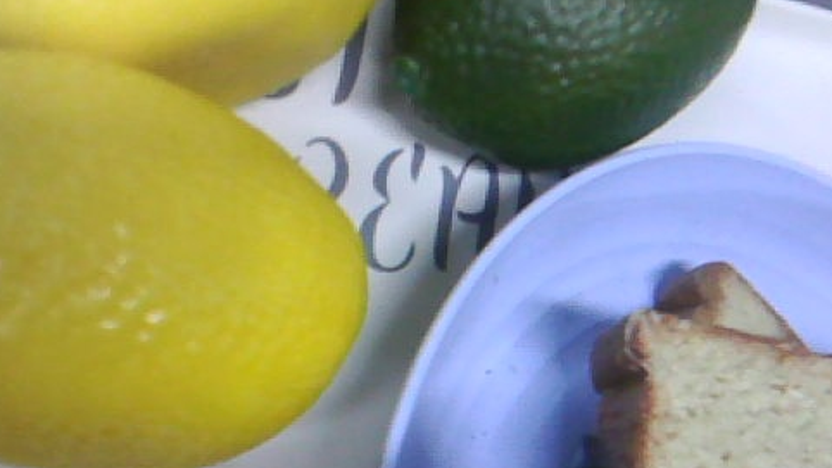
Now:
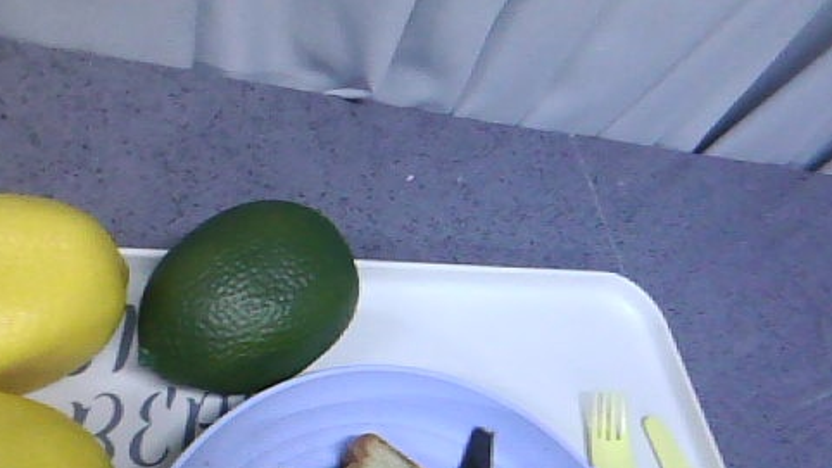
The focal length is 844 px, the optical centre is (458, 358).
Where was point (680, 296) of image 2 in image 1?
out of view
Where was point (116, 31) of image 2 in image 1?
out of view
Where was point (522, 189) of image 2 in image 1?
out of view
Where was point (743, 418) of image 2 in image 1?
out of view
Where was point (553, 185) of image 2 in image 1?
out of view
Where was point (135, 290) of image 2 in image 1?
out of view
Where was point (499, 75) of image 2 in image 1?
out of view
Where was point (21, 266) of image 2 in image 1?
out of view
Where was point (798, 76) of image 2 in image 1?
out of view
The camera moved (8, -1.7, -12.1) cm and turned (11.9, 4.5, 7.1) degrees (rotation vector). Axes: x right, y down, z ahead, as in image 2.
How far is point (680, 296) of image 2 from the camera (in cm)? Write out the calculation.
In image 1: out of view, so can't triangulate
Depth by eye ≈ 52.0 cm
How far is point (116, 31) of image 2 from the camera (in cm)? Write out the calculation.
In image 1: out of view, so can't triangulate
Depth by eye ≈ 36.8 cm
